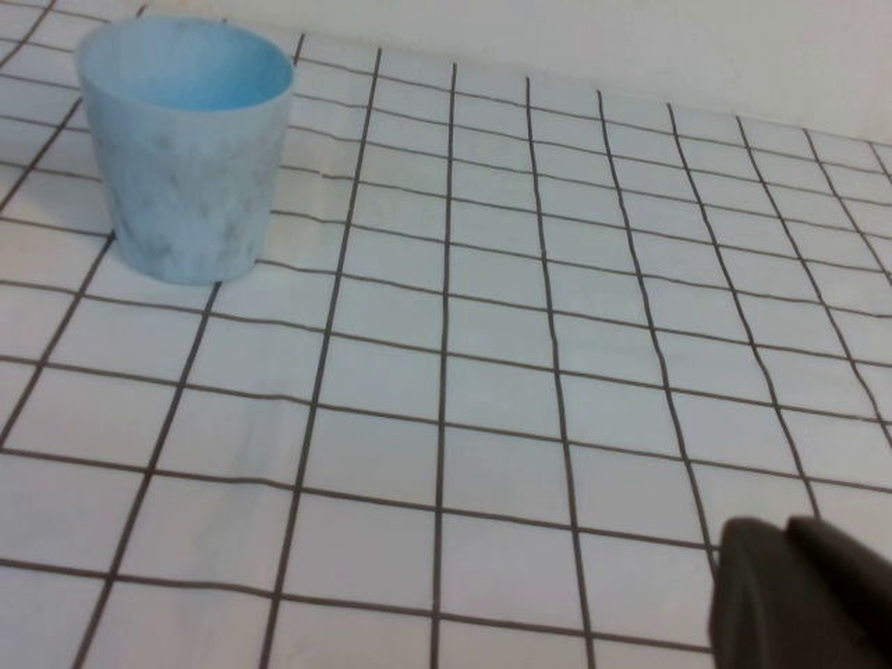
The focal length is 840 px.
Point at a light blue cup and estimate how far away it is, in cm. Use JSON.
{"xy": [187, 96], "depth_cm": 35.3}
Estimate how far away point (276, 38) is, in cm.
53.3
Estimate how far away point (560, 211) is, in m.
0.455
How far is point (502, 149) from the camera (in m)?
0.492
